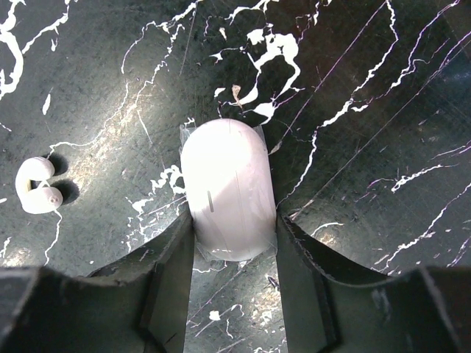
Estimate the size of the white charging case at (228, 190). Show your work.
Real size ≈ 6.8 cm
Endpoints: (218, 119), (238, 261)
Size in the image = √((238 − 218)² + (261 − 119)²) = 143 px
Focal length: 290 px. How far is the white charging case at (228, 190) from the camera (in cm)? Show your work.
Distance = focal length × real size ÷ size in the image = 290 × 6.8 ÷ 143 = 13.8 cm
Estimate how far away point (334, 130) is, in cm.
14.3
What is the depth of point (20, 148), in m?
0.146
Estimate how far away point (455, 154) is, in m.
0.145
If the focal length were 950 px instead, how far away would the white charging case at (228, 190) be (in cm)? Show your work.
Distance = focal length × real size ÷ size in the image = 950 × 6.8 ÷ 143 = 45.2 cm
